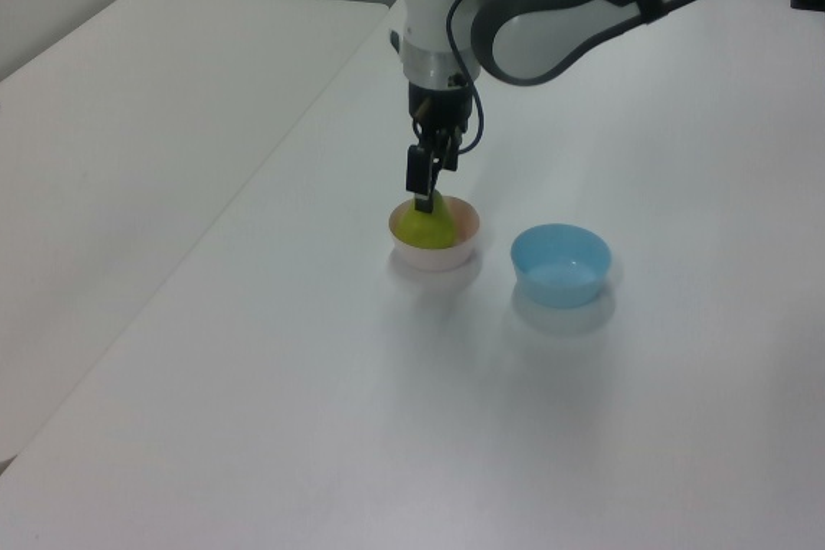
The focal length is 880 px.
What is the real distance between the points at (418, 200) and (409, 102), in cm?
11.9
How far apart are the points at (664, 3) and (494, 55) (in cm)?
15.7
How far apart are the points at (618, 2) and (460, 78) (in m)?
0.203
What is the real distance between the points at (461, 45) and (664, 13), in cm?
21.2
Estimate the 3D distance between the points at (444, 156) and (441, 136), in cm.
2.5
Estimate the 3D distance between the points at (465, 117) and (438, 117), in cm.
3.5
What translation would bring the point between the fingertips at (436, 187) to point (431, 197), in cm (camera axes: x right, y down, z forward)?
-1.1, 1.3, -5.4
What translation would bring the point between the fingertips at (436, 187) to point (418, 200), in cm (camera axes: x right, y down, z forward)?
-2.6, 1.6, -5.2
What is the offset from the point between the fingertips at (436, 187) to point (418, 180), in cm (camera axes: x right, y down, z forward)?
-2.7, -0.7, -7.0
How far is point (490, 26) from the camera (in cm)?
81.5
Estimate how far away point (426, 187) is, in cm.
100.2
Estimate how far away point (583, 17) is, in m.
0.795
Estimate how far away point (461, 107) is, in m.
0.979
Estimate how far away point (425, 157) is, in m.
0.980
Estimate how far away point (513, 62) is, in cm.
81.8
